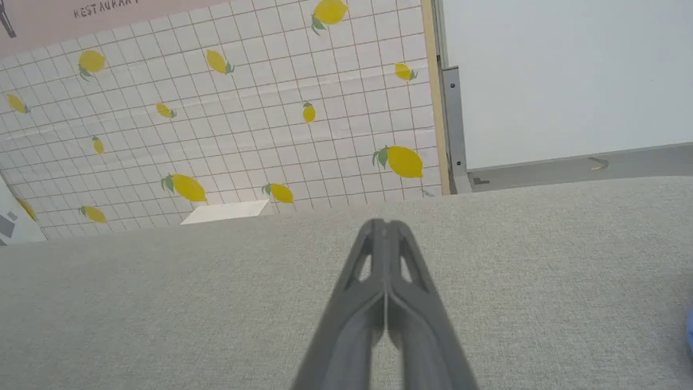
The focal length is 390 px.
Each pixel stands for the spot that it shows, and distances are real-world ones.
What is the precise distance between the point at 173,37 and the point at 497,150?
2.839ft

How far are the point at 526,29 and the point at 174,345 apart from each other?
38.92 inches

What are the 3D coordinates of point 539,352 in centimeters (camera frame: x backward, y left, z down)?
(-22.5, -11.4, 9.3)

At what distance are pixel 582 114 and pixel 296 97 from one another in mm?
741

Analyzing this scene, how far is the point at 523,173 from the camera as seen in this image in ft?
3.62

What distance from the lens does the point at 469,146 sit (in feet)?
3.58

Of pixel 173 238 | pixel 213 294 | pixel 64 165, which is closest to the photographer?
pixel 213 294

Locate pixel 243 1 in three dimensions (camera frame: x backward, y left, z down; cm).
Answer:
(-84.1, 21.8, -41.1)

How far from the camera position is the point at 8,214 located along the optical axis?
128.0 cm

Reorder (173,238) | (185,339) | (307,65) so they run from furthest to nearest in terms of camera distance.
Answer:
1. (307,65)
2. (173,238)
3. (185,339)

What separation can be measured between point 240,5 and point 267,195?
0.46 metres

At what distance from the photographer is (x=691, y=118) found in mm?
944

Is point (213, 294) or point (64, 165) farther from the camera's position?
point (64, 165)

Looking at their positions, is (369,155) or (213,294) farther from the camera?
(369,155)

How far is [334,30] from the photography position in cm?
83.3

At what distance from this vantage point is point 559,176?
1085mm

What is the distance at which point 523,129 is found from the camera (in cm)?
104.0

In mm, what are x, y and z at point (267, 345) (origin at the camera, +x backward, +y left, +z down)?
(-281, 55, 106)

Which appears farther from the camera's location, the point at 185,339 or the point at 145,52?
the point at 145,52

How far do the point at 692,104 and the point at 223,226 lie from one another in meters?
1.16

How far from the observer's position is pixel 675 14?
0.85 meters

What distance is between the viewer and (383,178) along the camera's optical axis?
976 mm

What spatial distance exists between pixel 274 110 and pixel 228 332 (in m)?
0.72
